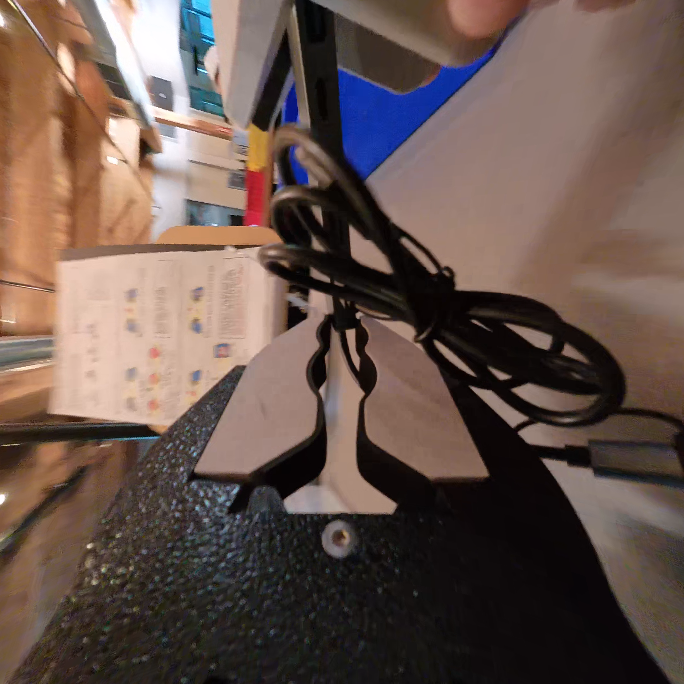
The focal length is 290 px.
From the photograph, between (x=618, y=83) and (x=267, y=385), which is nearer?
(x=267, y=385)

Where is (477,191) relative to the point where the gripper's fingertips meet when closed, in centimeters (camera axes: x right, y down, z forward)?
(8.7, -8.6, 4.0)

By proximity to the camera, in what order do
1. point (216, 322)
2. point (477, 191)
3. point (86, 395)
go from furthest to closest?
point (86, 395) > point (216, 322) > point (477, 191)

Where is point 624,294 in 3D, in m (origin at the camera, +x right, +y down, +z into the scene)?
(0.107, -0.018, 0.108)

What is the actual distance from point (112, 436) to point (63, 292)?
41.7 centimetres

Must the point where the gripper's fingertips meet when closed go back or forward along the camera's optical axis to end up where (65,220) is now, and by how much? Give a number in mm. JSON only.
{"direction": "forward", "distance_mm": 4110}

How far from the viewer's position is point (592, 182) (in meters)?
0.120

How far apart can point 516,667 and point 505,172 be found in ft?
0.655

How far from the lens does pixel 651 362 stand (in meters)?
0.100

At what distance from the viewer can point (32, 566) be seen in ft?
11.837

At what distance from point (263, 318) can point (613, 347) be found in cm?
39.5

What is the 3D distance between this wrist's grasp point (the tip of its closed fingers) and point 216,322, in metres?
0.367

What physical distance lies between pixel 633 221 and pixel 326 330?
0.122 m

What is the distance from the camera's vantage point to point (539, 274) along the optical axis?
14.1 centimetres

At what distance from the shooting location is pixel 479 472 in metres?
0.064

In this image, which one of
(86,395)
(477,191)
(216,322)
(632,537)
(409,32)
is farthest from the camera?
(86,395)

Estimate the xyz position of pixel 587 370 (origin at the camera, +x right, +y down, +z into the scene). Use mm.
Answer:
(61, 7, 72)

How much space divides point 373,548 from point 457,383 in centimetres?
5.4

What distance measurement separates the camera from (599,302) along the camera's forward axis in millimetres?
116

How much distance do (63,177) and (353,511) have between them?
20.073 ft

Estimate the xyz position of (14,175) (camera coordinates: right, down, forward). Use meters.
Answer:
(-3.729, -1.902, 3.270)

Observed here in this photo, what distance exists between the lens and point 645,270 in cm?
10.3

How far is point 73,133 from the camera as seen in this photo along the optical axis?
14.156 feet

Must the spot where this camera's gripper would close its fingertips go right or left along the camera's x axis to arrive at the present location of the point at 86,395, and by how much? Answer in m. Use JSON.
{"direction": "left", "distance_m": 0.458}

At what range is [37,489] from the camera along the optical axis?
11.981 feet

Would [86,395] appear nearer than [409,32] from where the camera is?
No

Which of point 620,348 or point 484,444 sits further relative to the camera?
point 620,348
